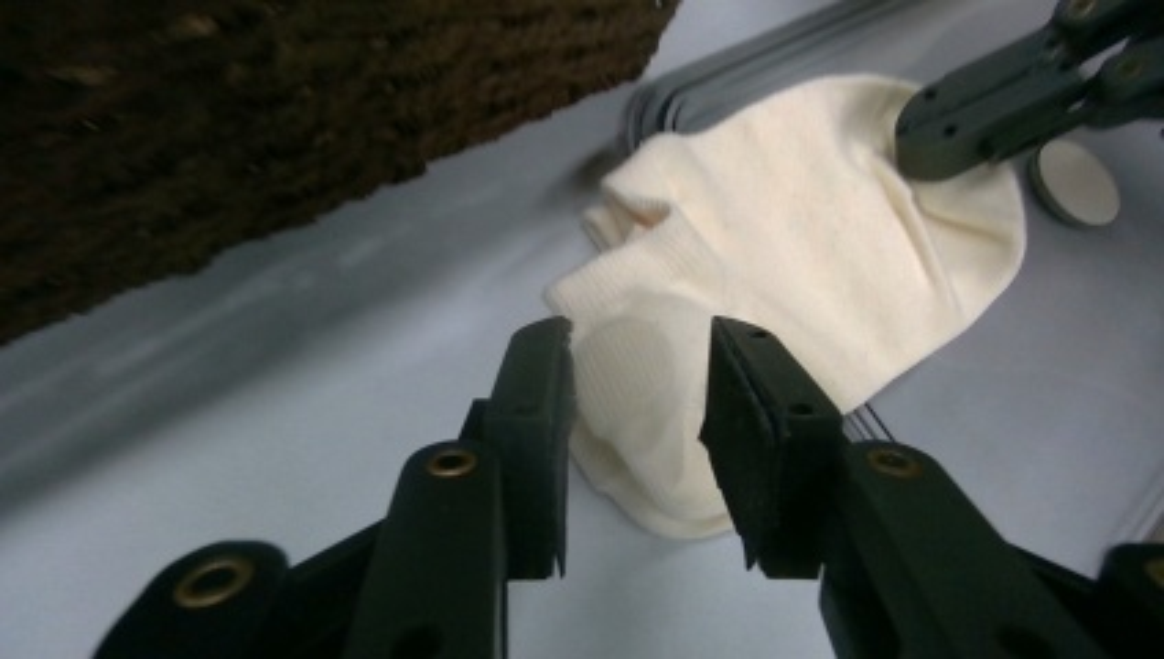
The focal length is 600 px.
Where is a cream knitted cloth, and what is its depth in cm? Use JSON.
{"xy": [761, 223], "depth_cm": 14.0}
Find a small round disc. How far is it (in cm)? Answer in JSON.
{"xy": [1077, 190], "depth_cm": 21.4}
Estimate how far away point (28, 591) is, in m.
0.107
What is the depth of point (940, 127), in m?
0.151
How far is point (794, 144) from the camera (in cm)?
14.9
